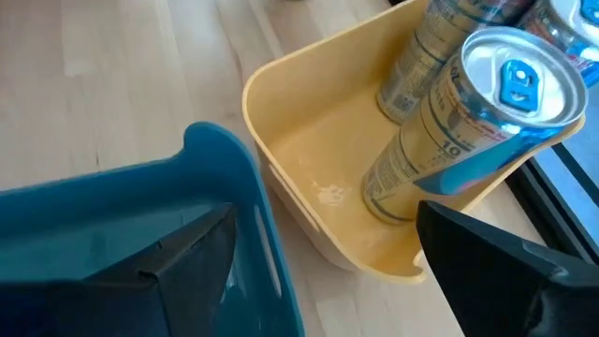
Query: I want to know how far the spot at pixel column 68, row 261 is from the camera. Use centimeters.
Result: Estimated at 19.1 centimeters.
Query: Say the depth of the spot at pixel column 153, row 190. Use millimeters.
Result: Depth: 194 millimeters.
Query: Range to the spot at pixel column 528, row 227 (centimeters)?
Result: 24.9 centimeters.
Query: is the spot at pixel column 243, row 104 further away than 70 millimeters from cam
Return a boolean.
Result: True
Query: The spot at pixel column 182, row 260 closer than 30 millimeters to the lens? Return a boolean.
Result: False
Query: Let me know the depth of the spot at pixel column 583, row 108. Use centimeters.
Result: Maybe 11.7 centimeters.
